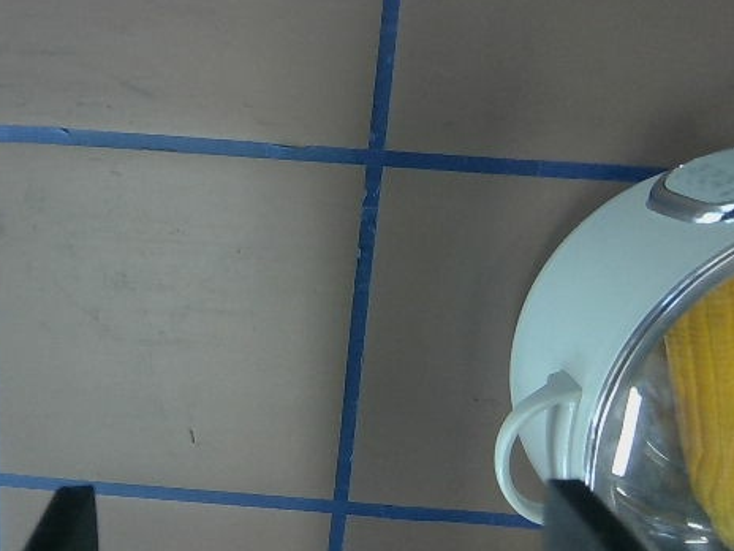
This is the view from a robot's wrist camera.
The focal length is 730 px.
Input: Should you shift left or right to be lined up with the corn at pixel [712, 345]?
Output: right
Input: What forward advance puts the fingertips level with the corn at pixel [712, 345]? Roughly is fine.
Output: 20 centimeters
